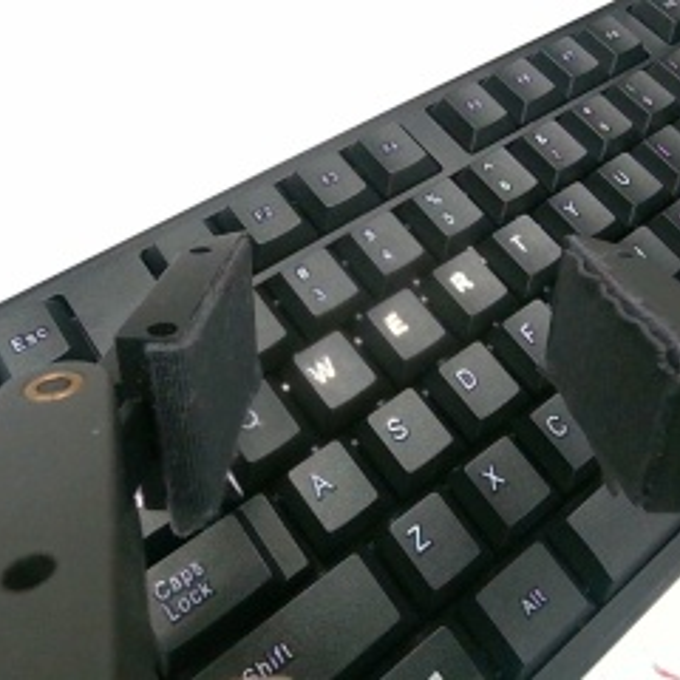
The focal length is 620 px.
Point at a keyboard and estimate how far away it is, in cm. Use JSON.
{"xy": [423, 551], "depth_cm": 11.4}
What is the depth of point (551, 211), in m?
0.15
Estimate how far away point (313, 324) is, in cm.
13.4
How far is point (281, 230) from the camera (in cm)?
14.2
